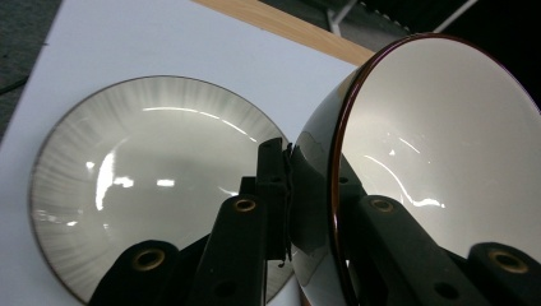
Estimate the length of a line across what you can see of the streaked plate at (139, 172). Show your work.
Real size ≈ 17.1 cm
Edge pixels: (33, 230), (254, 105)
Size in the image = √((254 - 33)² + (230 - 105)²) = 254 px
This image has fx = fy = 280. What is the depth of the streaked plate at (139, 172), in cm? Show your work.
Distance = focal length × real size / size in the image = 280 × 17.1 / 254 = 18.9 cm
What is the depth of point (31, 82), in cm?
19.6
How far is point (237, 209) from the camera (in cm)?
7.1
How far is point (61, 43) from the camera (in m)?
0.220
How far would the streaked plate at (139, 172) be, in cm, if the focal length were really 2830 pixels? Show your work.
Distance = focal length × real size / size in the image = 2830 × 17.1 / 254 = 190.5 cm
